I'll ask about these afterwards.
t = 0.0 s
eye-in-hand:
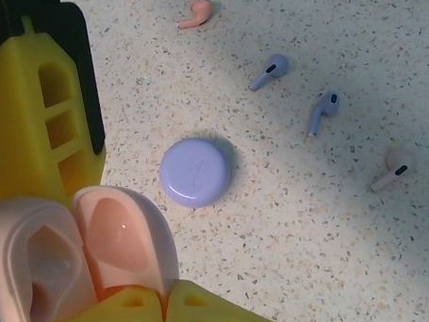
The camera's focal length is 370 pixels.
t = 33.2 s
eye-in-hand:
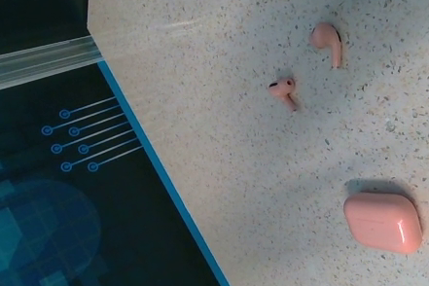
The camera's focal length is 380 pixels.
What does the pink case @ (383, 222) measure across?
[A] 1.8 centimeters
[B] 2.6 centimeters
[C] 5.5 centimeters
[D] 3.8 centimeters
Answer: C
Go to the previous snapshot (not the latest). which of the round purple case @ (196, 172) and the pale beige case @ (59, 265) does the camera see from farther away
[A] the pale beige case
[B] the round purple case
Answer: B
